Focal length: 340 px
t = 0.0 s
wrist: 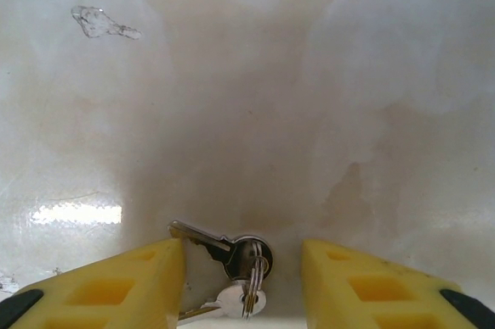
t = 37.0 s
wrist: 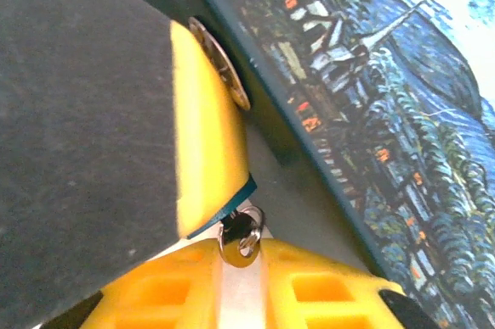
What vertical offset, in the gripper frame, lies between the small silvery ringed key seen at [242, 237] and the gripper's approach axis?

Up: 0.7 centimetres.

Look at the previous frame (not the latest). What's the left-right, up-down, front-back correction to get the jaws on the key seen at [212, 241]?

Left: 0.8 centimetres, up: 0.5 centimetres, back: 0.0 centimetres.

